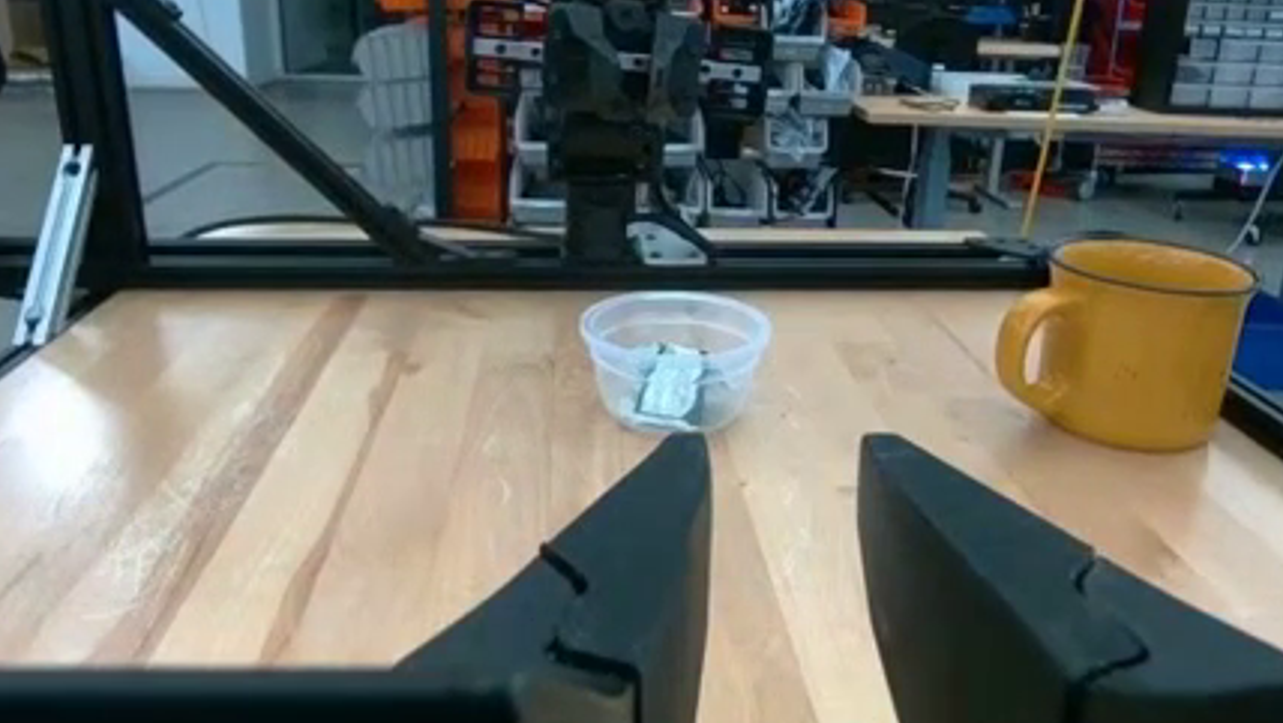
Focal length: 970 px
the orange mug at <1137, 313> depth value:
50.0 centimeters
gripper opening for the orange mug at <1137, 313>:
11.8 centimeters
